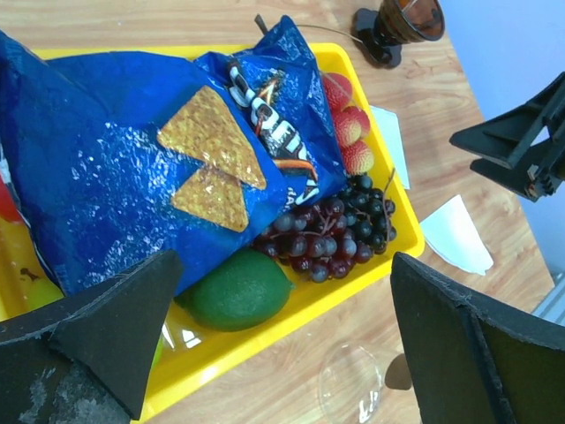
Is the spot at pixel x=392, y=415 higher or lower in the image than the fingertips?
lower
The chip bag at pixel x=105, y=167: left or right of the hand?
left
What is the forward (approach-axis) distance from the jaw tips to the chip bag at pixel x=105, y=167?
62 millimeters
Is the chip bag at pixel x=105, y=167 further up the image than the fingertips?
yes
